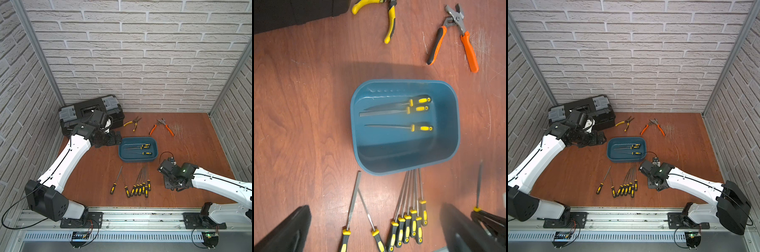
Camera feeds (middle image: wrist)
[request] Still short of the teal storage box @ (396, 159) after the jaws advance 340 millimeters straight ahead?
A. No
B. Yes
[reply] A
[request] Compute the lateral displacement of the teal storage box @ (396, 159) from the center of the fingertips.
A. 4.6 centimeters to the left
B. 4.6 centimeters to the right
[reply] B
